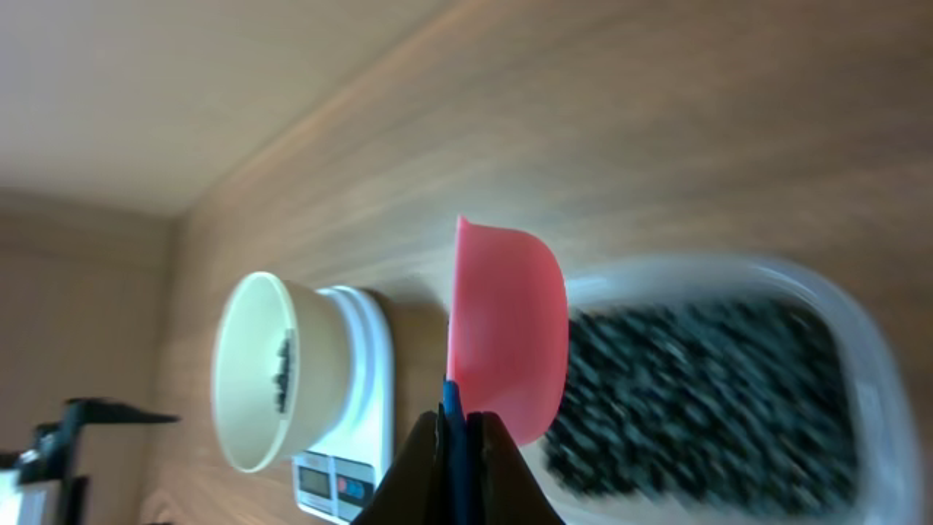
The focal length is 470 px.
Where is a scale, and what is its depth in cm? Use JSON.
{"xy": [338, 468], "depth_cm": 42.8}
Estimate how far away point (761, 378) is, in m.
0.20
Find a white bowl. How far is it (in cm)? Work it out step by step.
Location: (296, 305)
Edge pixels: (277, 460), (285, 282)
Size in the image = √((285 - 277)² + (460 - 282)²) = 178 px
Physical size ≈ 13.5 cm
Distance = focal length × physical size / size in the image = 470 × 13.5 / 178 = 35.6 cm
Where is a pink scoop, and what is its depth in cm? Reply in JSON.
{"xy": [506, 336], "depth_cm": 12.5}
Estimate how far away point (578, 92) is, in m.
0.32
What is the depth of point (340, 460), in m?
0.43
